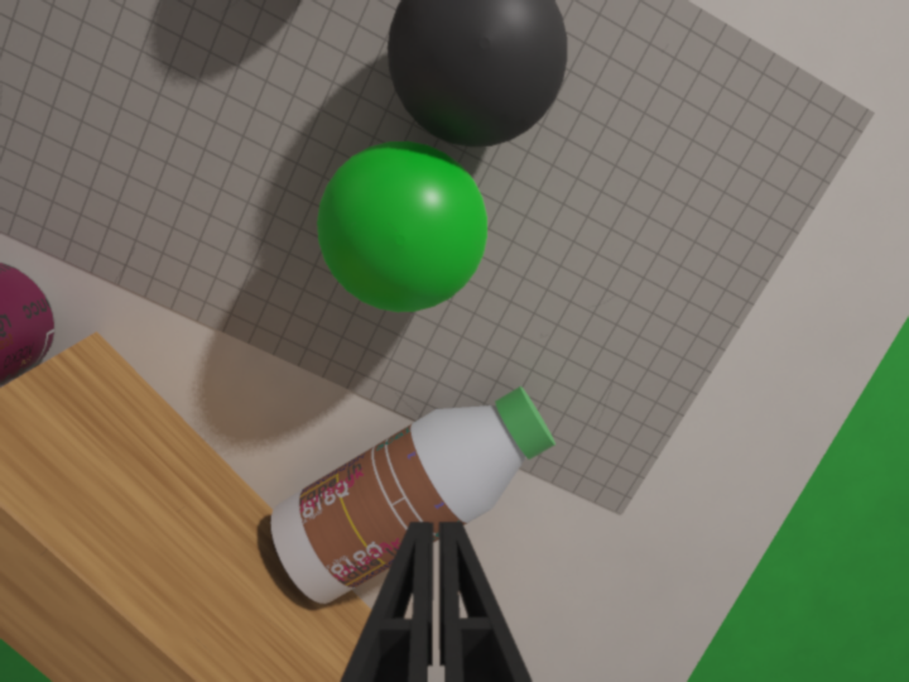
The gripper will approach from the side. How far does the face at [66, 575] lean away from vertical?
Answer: Around 89 deg
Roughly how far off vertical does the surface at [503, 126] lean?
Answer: Around 34 deg
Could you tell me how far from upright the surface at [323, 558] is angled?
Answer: Around 82 deg
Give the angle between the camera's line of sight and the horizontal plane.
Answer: Around 74 deg
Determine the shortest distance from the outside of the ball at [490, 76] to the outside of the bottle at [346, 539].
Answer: Around 0.103 meters
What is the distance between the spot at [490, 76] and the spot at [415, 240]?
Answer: Around 0.060 meters
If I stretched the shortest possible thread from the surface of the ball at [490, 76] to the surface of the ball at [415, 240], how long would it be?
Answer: Around 0.004 meters
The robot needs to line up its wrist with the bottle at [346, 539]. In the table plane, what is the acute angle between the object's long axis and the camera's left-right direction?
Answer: Around 32 deg
